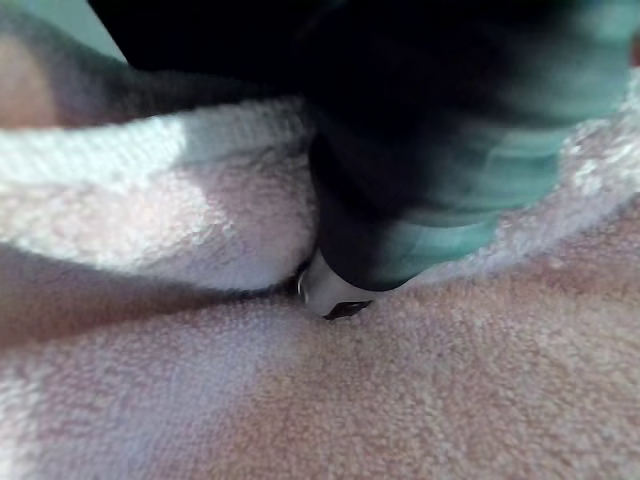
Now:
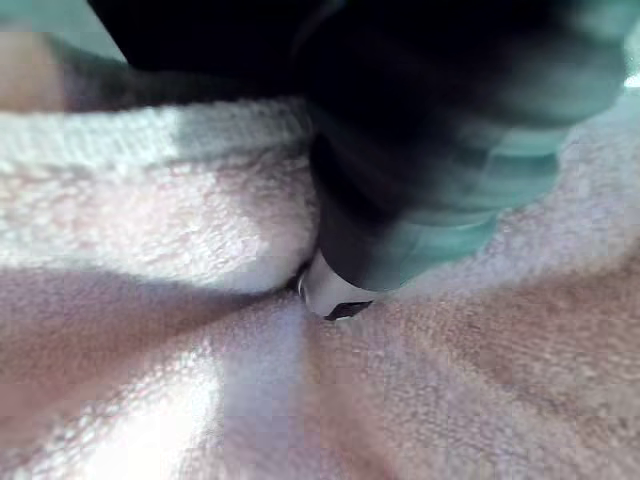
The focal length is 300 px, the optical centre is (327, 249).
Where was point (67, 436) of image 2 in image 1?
out of view
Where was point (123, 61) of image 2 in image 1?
on the gripper
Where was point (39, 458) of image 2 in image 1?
out of view
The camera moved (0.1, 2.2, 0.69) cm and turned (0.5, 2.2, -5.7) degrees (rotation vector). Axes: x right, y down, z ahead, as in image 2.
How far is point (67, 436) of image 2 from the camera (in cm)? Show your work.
Same point in image 1: out of view, so can't triangulate
Depth ~ 7.6 cm
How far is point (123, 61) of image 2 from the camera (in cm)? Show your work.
Same point in image 1: it moves with the camera, so can't triangulate
Depth ~ 10.8 cm
